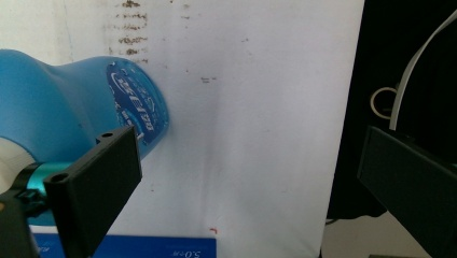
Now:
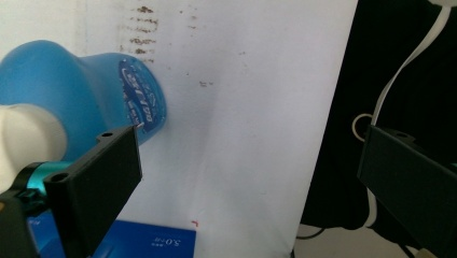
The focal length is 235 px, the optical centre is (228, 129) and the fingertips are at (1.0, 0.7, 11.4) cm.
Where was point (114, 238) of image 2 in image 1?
[130, 256]
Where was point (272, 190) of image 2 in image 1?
[292, 188]
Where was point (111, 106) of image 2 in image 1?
[99, 121]
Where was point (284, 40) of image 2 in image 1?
[290, 20]
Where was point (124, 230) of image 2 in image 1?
[140, 246]
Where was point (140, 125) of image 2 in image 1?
[140, 136]
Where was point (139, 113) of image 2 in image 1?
[137, 123]
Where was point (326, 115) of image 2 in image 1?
[345, 99]
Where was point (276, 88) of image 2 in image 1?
[287, 75]
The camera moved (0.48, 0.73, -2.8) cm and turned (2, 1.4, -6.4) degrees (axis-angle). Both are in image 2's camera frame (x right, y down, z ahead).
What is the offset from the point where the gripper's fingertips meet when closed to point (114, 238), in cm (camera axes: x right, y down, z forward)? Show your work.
Match in image 1: (130, 256)
Lens distortion: small
Without the rotation = (130, 256) rotated by (-2, -1.4, 6.4) degrees = (107, 256)
Disparity in y = 256 - 238 = 18 px
Pixels from centre = 256 - 129 = 127 px
Depth = (focal length * move down - pixels from centre * move ahead) / disparity = (235 * 0.73 - 127 * (-2.8)) / 18 = (171.55 - (-355.6)) / 18 = 527.15 / 18 = 29.3 cm
Right of the camera ≈ -14.4 cm
Down from the camera ≈ 13.8 cm
Offset = (right, down, depth) - fingertips = (-14.4, 13.8, 29.3) - (1.0, 0.7, 11.4) = (-15.4, 13.1, 17.9) cm
Between the fingers? no
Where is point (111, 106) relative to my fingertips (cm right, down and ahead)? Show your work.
Match in image 1: (99, 121)
Lens distortion: small
Without the rotation = (99, 121) rotated by (-2, -1.4, 6.4) degrees = (93, 114)
Disparity in x = 93 - 111 = -18 px
Pixels from centre = 93 - 228 = -135 px
Depth = (focal length * move right - pixels from centre * move ahead) / disparity = (235 * 0.48 - (-135) * (-2.8)) / (-18) = (112.8 - 378) / (-18) = -265.2 / (-18) = 14.7 cm
Right of the camera = (x - centre x) * depth / focal length = (111 - 228) * 14.7 / 235 = -7.3 cm
Down from the camera = (y - centre y) * depth / focal length = (106 - 129) * 14.7 / 235 = -1.4 cm
Offset = (right, down, depth) - fingertips = (-7.3, -1.4, 14.7) - (1.0, 0.7, 11.4) = (-8.3, -2.1, 3.3) cm
Between the fingers? no
